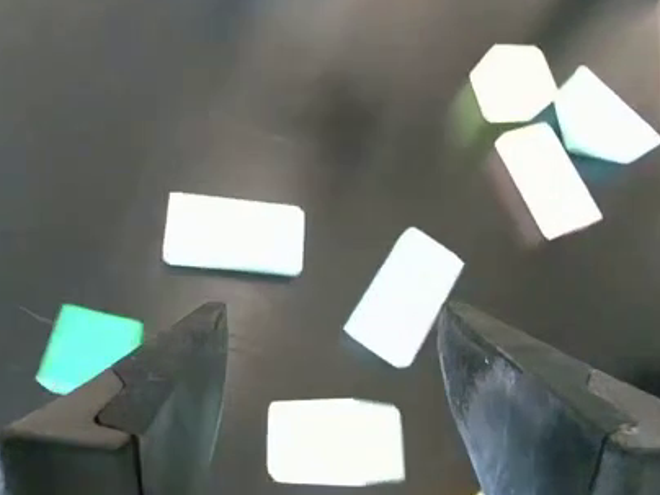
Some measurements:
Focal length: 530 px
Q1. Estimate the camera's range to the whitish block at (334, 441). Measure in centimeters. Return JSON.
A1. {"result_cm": 22.4}

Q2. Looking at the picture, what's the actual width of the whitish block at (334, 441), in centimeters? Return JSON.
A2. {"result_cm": 3.5}

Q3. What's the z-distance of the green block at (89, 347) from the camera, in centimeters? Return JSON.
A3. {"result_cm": 19.4}

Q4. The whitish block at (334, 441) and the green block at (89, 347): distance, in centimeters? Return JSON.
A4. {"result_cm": 10.8}

